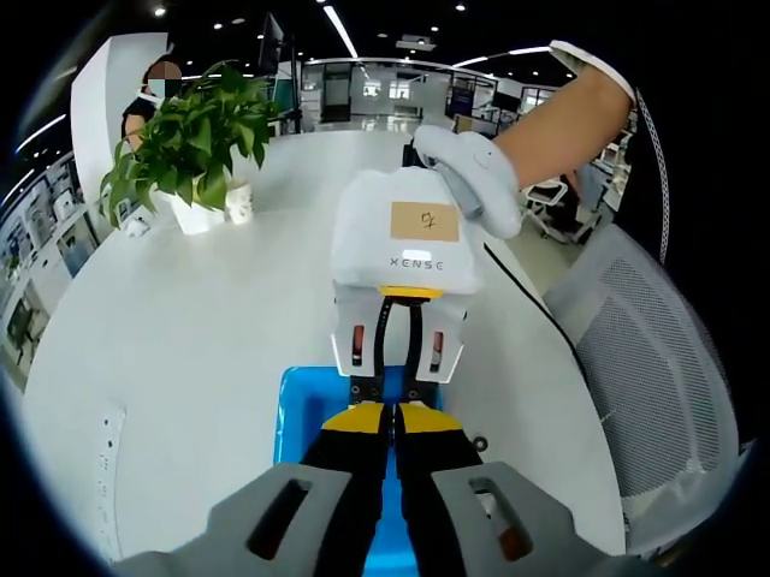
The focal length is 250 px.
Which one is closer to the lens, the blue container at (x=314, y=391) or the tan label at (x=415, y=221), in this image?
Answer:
tan label
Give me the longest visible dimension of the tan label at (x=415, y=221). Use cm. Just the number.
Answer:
2.5
